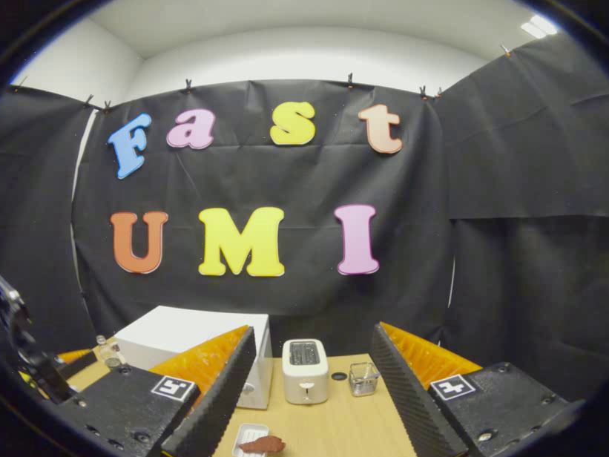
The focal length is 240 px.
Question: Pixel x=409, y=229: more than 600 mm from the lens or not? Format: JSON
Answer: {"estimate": true}

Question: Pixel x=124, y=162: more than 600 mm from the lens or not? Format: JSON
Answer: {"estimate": true}

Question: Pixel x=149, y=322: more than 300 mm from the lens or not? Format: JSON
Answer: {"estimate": true}

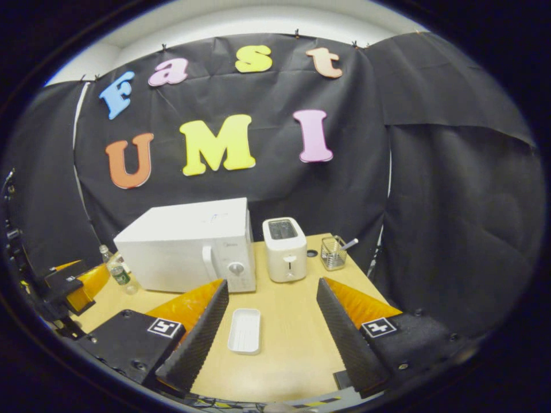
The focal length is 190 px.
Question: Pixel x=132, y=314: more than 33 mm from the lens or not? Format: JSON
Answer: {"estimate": true}

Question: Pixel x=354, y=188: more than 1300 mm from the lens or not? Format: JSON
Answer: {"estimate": false}

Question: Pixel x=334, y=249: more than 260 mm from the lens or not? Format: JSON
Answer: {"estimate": true}

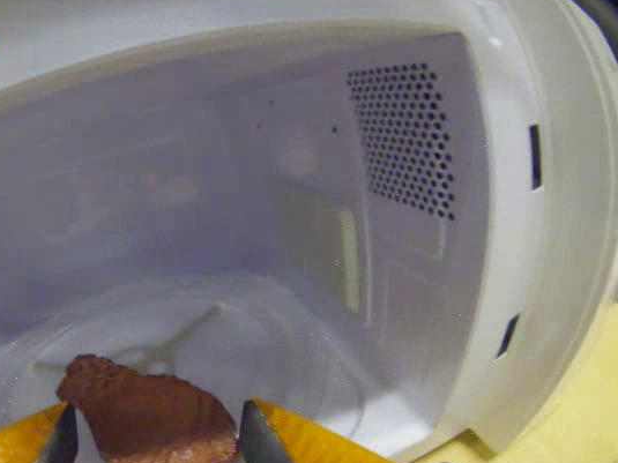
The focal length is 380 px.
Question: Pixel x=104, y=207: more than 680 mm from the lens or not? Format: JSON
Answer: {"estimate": false}

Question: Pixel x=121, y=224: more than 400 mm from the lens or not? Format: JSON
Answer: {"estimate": false}

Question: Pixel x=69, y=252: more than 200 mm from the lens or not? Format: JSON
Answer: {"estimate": true}

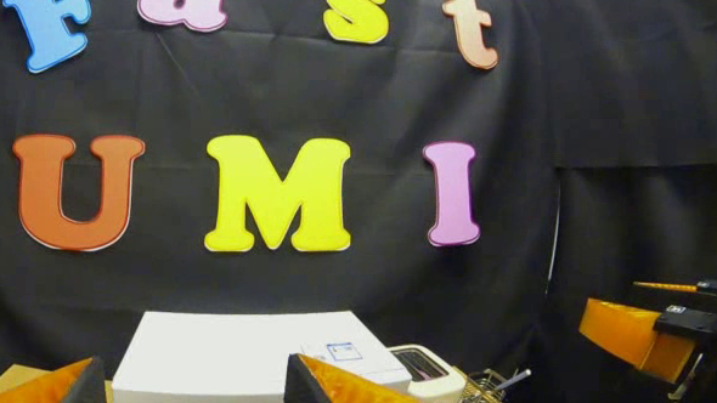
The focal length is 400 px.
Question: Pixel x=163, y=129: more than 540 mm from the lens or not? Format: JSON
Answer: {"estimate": true}

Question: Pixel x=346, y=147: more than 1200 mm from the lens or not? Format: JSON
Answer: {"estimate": false}

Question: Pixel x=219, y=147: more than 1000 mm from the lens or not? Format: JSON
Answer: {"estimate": false}

